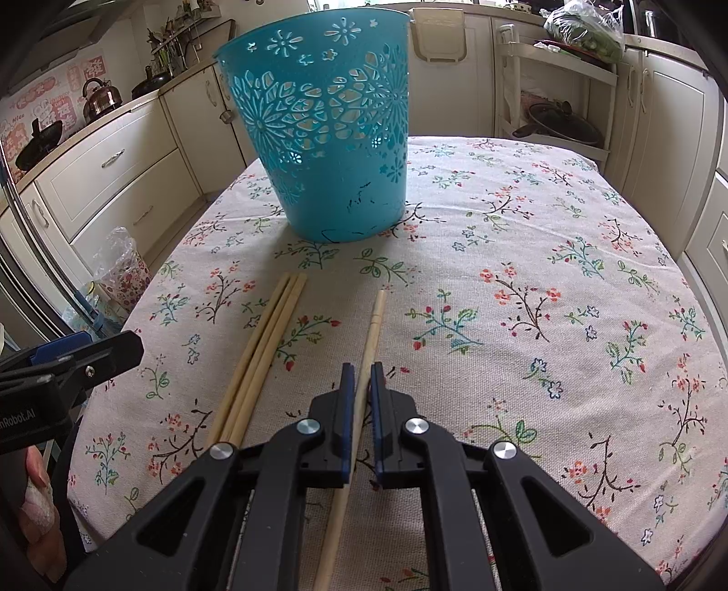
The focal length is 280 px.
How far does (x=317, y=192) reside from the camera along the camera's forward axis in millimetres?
169

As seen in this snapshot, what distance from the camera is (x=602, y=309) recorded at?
0.424 feet

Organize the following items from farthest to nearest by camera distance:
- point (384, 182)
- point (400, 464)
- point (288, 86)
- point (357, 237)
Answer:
point (357, 237), point (384, 182), point (288, 86), point (400, 464)

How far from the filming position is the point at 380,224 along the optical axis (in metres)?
0.201

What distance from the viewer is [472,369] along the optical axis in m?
0.125

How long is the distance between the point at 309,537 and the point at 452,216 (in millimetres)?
227

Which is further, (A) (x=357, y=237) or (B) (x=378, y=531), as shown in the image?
(A) (x=357, y=237)

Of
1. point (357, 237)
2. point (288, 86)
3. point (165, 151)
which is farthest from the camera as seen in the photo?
point (165, 151)

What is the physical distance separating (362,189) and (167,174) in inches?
57.12

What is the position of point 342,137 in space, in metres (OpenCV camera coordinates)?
(-0.013, -0.096, 0.140)

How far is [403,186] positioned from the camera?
20.1cm

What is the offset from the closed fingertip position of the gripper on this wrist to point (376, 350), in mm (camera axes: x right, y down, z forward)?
(5, -13, 13)

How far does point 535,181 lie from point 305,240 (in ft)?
0.797

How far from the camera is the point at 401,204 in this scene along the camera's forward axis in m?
0.210

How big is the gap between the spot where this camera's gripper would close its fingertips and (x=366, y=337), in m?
0.025

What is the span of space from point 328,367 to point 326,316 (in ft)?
0.112

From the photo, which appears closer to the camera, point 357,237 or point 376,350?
point 376,350

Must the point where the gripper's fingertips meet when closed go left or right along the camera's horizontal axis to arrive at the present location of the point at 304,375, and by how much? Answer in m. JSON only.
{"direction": "left", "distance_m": 0.031}

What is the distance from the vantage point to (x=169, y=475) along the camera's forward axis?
100 mm

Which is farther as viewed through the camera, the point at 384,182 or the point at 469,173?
the point at 469,173

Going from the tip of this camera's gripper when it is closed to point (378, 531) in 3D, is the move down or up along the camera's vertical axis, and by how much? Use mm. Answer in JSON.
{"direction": "down", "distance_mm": 53}

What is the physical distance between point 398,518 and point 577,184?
348 mm

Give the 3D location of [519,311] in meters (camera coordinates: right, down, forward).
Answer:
(0.089, 0.003, 0.143)

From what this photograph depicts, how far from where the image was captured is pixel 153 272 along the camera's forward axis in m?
1.014

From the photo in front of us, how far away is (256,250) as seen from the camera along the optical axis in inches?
8.46

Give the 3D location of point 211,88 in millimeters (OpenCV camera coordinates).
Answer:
(-678, -961, 819)

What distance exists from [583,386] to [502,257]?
0.101 meters
